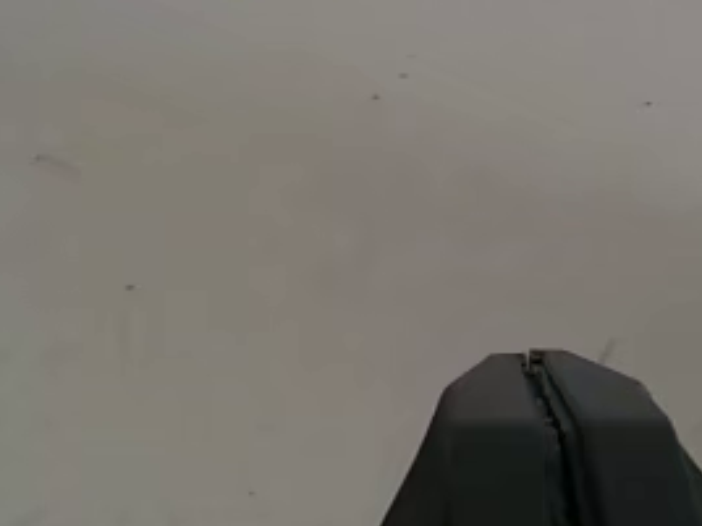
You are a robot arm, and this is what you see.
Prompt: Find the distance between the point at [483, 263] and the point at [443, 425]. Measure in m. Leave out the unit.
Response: 0.14

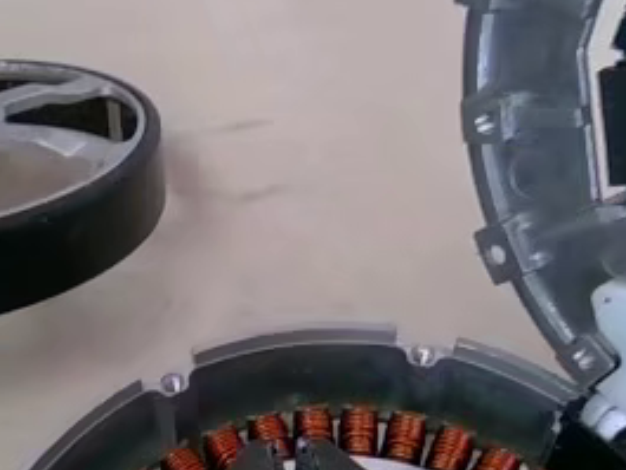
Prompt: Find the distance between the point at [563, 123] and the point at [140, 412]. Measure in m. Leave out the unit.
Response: 0.06

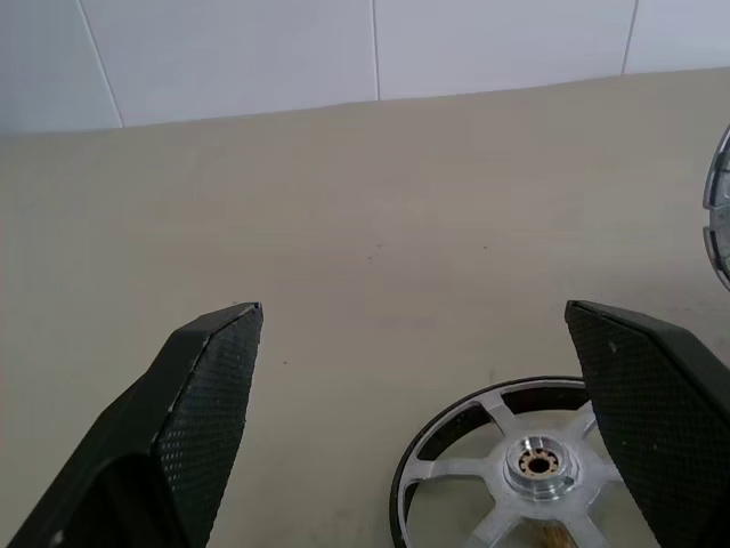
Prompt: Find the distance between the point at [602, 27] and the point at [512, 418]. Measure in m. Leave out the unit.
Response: 0.62

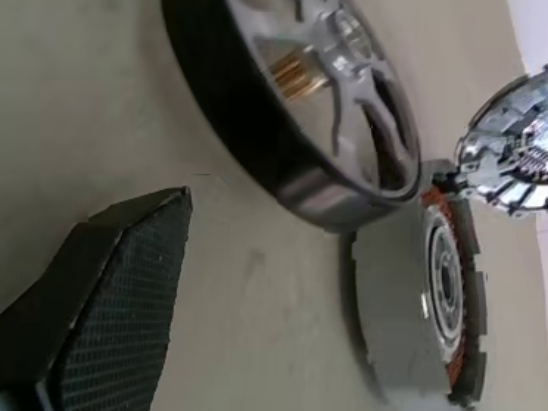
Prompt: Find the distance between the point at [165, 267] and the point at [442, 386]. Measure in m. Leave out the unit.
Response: 0.13

